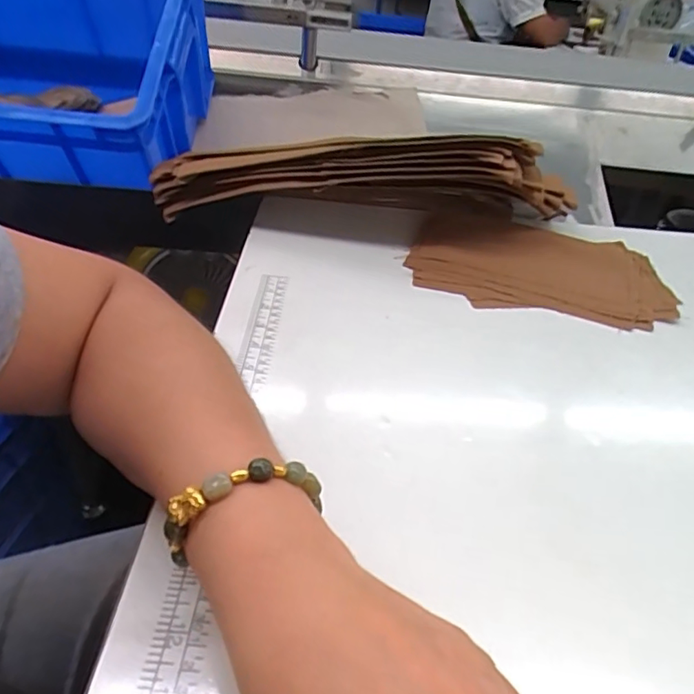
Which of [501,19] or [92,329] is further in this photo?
[501,19]

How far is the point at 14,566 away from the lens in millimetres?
401

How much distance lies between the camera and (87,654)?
35.3 centimetres

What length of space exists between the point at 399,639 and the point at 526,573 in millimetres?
447

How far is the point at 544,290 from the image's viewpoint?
480mm

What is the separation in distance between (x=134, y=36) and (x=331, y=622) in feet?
2.75

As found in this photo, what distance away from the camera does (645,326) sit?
46.4cm

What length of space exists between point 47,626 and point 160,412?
21.7 cm

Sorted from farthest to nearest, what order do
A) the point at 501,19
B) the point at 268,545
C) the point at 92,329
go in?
the point at 501,19
the point at 92,329
the point at 268,545

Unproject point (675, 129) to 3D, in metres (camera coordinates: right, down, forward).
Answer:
(0.540, -0.358, 0.885)

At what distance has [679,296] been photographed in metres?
0.50

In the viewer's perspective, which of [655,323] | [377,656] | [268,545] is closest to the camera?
[377,656]

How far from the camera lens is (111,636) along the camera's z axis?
233 mm

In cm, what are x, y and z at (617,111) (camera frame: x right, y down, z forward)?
(44.1, -38.4, 87.9)

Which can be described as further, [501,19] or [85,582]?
[501,19]

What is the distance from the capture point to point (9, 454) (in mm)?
735

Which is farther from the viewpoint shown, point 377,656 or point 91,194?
point 91,194

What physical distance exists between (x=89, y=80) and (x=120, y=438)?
28.36 inches

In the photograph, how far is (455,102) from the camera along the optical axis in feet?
2.97

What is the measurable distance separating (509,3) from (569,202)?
1533 mm

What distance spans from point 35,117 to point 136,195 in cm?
11.6

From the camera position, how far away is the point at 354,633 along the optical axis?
0.18 metres

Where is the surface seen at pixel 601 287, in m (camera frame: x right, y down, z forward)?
(0.229, -0.054, 0.485)
